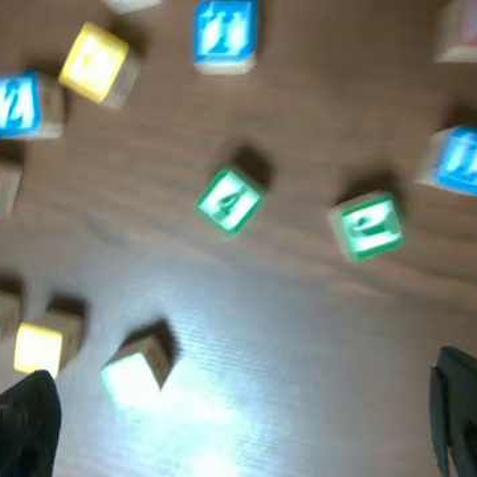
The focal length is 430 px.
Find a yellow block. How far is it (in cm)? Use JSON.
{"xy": [98, 51], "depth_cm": 24.0}
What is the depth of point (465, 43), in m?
0.22
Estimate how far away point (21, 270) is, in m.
0.30
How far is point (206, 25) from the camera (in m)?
0.23
